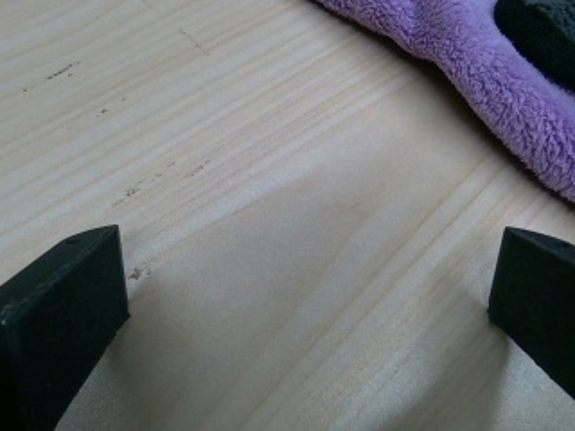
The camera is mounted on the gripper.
> Using depth, how far is the spot at pixel (227, 151) from the spot at pixel (344, 166)?
The real-world distance between the spot at pixel (227, 151) and the spot at pixel (344, 166) is approximately 36mm.
> What depth does the camera see the spot at pixel (166, 246) at?
From the viewpoint of this photo, the spot at pixel (166, 246) is 105mm away.
> For this image, is the camera closer to the spot at pixel (496, 356) or not, when compared with the spot at pixel (344, 166)? Return a boolean.
true
> Of the two, the spot at pixel (227, 151) and the spot at pixel (193, 388), which one is farther back?
Of the spot at pixel (227, 151) and the spot at pixel (193, 388), the more remote from the camera is the spot at pixel (227, 151).
> Estimate the camera's range to the spot at pixel (473, 187).
The z-distance from the camera to the spot at pixel (473, 187) is 117mm.
> Depth of the spot at pixel (405, 49) from the viewer?
In this image, the depth of the spot at pixel (405, 49) is roughly 137mm.
> How far do you reckon the spot at pixel (166, 246) is from the spot at pixel (405, 49)?
As the crow flies, the spot at pixel (166, 246) to the spot at pixel (405, 49) is 105mm.
